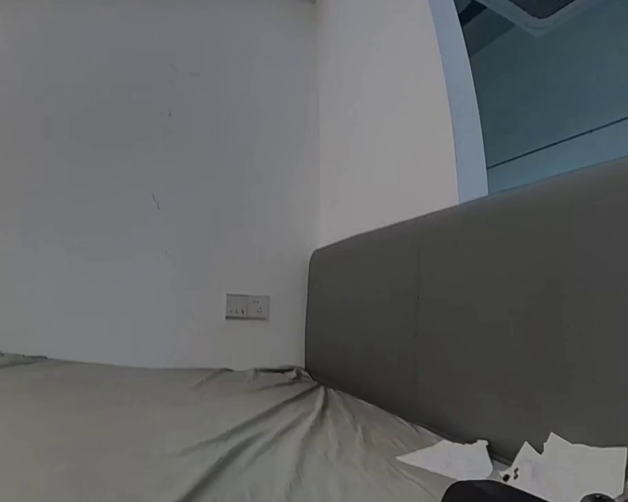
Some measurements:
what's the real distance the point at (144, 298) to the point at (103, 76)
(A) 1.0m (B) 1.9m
A

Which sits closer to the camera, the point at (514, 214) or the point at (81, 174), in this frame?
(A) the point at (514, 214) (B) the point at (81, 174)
A

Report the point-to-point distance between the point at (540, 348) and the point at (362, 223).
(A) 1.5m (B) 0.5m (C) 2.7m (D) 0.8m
D

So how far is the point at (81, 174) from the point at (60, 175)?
0.1m

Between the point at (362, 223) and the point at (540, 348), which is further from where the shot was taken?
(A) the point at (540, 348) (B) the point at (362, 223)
B

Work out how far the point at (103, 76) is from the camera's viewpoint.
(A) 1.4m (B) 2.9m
A

